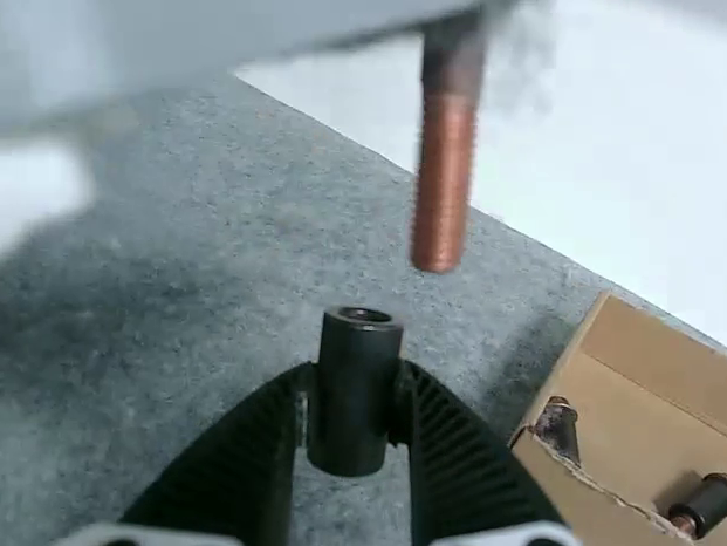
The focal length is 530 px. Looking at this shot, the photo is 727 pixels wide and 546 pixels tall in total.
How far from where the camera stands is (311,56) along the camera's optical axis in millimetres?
569

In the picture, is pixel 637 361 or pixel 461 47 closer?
pixel 461 47

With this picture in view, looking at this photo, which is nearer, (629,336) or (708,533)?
(708,533)

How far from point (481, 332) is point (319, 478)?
0.175m

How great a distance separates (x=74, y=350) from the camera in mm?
261

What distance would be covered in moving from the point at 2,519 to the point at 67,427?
0.043m

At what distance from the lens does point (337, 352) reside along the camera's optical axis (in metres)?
0.118

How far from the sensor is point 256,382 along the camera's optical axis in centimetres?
27.5

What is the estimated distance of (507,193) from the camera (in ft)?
1.679

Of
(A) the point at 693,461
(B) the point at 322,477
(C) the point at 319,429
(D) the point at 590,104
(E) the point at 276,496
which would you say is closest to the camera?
(E) the point at 276,496

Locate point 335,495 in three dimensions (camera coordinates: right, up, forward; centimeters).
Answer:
(-1.2, -9.9, 23.7)

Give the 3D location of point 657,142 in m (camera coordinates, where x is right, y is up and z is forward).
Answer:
(0.244, 0.109, 0.433)

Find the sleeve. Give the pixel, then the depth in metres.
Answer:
(350,391), 0.118 metres

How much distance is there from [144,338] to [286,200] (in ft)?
0.634

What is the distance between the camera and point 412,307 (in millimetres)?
370

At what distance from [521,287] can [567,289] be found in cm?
5.2

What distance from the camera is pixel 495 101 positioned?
1.606 feet

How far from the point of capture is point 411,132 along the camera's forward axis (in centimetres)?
54.0
